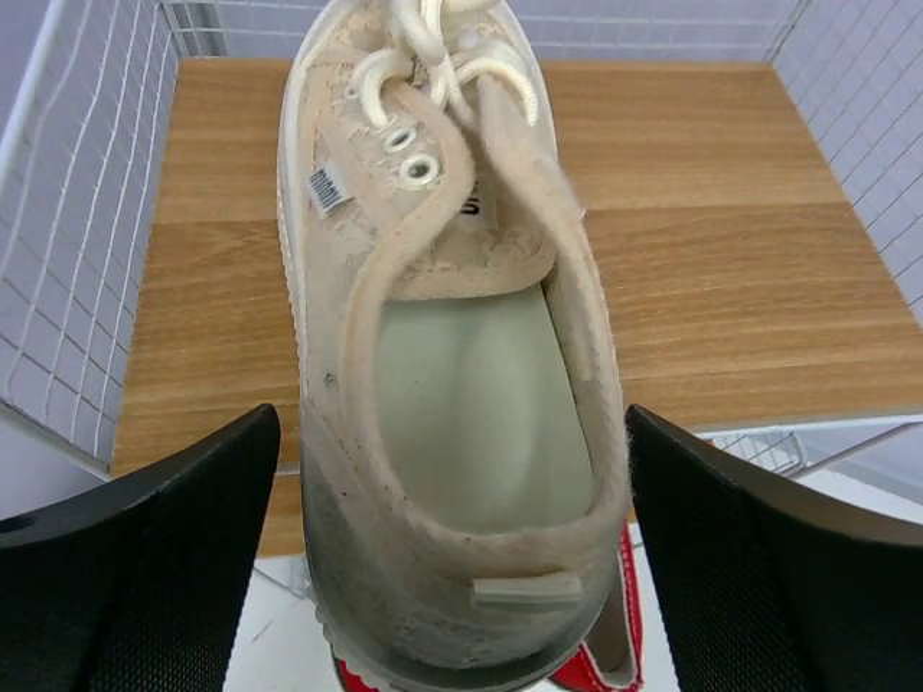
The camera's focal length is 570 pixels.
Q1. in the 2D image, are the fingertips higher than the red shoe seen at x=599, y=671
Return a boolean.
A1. True.

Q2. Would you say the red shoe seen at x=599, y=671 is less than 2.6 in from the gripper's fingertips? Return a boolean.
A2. False

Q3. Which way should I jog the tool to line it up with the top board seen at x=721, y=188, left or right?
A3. Going by the photo, right.

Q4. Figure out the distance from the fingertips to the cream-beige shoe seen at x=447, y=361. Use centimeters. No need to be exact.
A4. Estimated at 3 cm.

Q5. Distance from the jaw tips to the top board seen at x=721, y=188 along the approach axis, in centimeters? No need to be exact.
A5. Approximately 13 cm.

